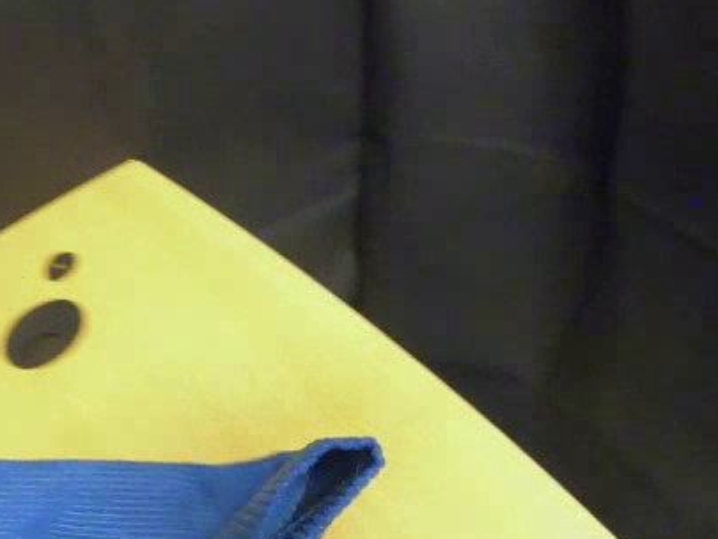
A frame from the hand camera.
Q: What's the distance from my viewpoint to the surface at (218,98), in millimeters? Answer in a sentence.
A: The surface at (218,98) is at a depth of 465 millimeters.
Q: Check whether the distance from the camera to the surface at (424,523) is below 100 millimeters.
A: Nope.
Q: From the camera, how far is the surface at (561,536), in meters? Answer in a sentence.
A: The distance from the camera to the surface at (561,536) is 0.195 meters.
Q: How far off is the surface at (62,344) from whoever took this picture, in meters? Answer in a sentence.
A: From the lens, the surface at (62,344) is about 0.262 meters away.
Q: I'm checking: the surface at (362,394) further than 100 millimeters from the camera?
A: Yep.
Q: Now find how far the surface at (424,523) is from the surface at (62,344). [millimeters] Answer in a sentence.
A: The distance of the surface at (62,344) from the surface at (424,523) is about 205 millimeters.
